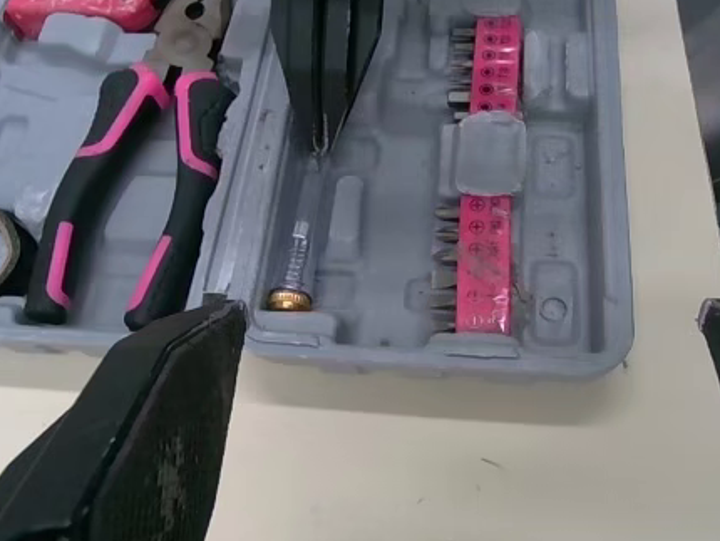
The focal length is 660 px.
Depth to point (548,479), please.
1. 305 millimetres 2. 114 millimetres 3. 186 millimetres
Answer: 3. 186 millimetres
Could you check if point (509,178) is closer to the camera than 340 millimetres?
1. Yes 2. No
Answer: 1. Yes
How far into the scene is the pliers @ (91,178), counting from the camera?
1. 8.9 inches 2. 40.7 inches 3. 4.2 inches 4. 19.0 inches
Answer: 1. 8.9 inches
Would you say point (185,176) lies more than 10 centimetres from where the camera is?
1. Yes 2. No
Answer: 1. Yes
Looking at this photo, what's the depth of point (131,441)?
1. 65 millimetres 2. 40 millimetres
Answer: 1. 65 millimetres
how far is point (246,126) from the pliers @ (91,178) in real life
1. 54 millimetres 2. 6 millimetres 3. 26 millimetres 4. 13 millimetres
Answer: 1. 54 millimetres
